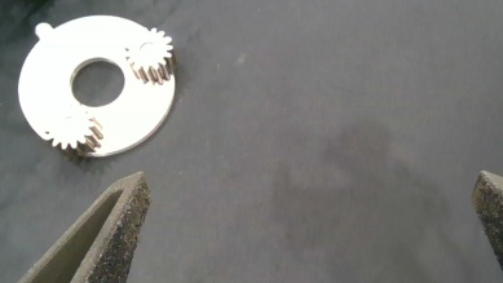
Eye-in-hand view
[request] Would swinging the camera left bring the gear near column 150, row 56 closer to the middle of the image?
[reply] Yes
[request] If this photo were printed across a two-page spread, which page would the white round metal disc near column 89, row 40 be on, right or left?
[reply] Left
